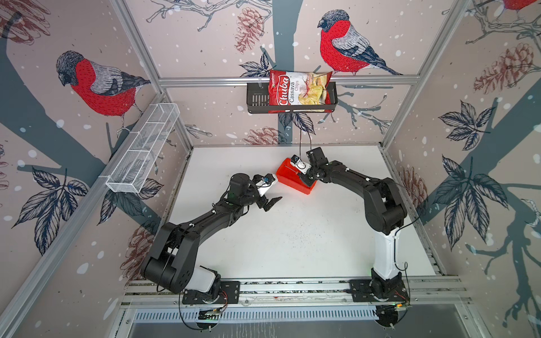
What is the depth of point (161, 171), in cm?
100.2
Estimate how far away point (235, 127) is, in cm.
118.5
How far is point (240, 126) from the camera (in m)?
1.172
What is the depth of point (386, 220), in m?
0.542
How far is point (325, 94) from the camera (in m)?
0.892
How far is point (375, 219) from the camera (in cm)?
55.2
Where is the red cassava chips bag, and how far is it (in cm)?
(286, 87), 89.1 cm
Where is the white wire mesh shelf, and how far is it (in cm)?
(150, 137), 83.7 cm
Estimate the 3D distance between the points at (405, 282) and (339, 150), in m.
0.723
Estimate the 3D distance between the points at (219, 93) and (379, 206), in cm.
88.1
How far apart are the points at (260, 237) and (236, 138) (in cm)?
61.2
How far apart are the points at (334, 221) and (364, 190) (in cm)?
40.9
